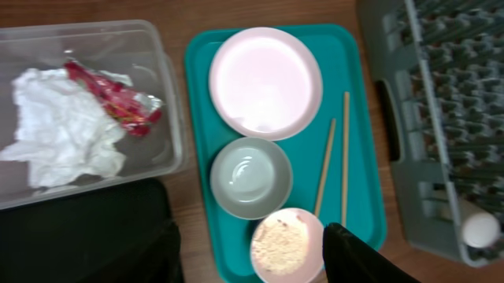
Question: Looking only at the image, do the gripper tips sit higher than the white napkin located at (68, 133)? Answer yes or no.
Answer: no

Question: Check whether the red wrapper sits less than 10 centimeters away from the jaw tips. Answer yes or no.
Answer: no

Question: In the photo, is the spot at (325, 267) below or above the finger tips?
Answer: below

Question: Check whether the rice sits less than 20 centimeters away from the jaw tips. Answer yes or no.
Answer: no

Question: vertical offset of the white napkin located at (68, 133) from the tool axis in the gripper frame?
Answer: 6.9 centimeters down

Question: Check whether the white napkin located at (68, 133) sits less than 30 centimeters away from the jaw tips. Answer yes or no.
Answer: no

